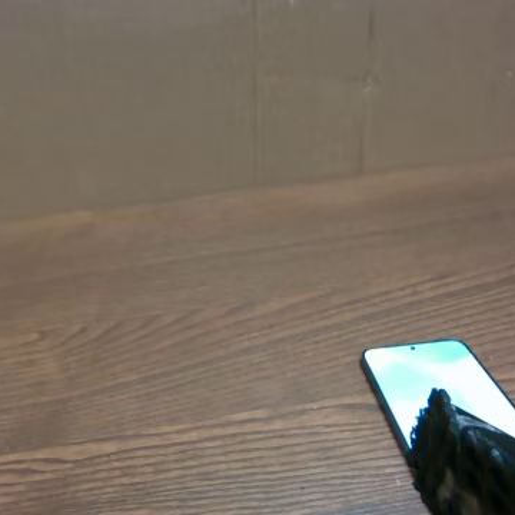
the phone at (x=409, y=369) camera range (inches):
12.4
the phone at (x=409, y=369) left/right of gripper:
right
